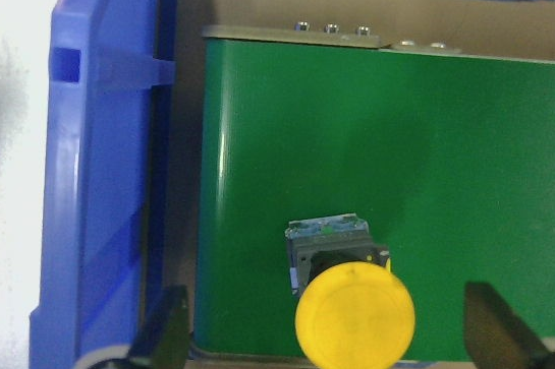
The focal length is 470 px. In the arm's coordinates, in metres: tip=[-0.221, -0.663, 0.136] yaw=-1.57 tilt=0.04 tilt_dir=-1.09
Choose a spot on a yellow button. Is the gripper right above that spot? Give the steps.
Yellow button: at (351, 309)
Going straight down, the gripper lands at: (322, 298)
Offset right in the image ≈ 0.010 m
Offset up in the image ≈ -0.002 m
Image right, in the arm's axes = (cos(yaw), sin(yaw)) = (cos(-1.57), sin(-1.57)) = (0.001, -1.000)
Image up, in the arm's axes = (-sin(yaw), cos(yaw)) = (1.000, 0.001)
Move = offset right · image right + offset up · image up = 0.010 · (0.001, -1.000) + (-0.002) · (1.000, 0.001) = (-0.002, -0.010) m
Target = tip + move = (-0.221, -0.663) + (-0.002, -0.010) = (-0.223, -0.673) m
Length of the move = √((-0.002)² + (-0.010)²) = 0.010 m
Lined up (within 0.02 m)? 0.010 < 0.02, so yes
